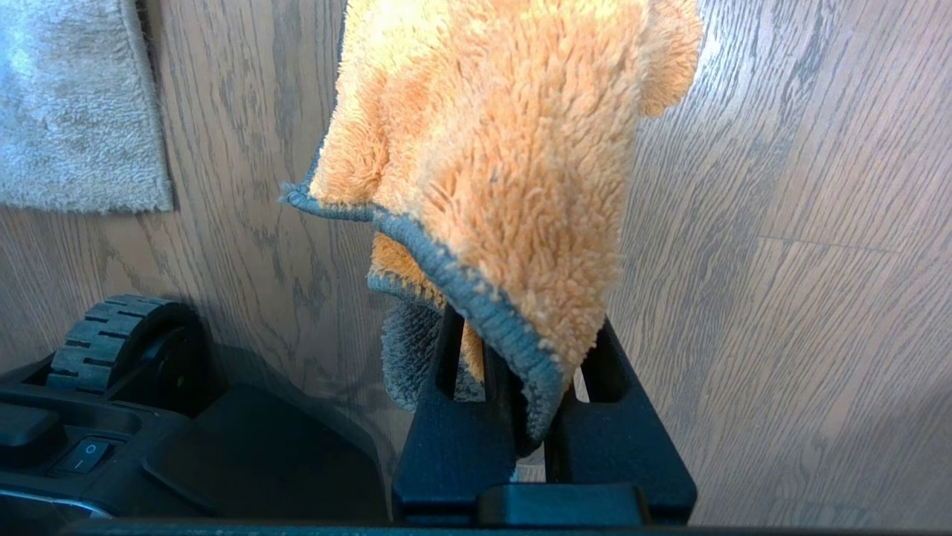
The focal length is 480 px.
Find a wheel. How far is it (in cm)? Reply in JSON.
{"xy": [110, 337], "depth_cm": 39.7}
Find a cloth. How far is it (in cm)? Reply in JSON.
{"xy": [80, 127], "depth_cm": 40.6}
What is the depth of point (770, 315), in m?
0.46
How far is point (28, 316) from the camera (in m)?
0.52
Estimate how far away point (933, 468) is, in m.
0.51
